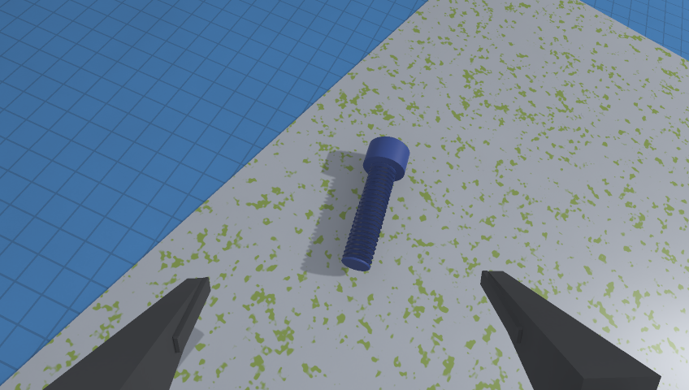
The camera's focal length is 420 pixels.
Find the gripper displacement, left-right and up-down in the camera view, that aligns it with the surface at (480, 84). Right: 10.2 centimetres and up: 4.0 centimetres
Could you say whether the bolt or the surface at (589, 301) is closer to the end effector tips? The bolt
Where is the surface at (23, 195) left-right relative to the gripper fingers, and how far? Left: 17.0 centimetres
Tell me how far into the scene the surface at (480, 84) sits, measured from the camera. Roughly 30.0 centimetres
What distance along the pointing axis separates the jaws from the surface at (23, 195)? Roughly 9.1 centimetres
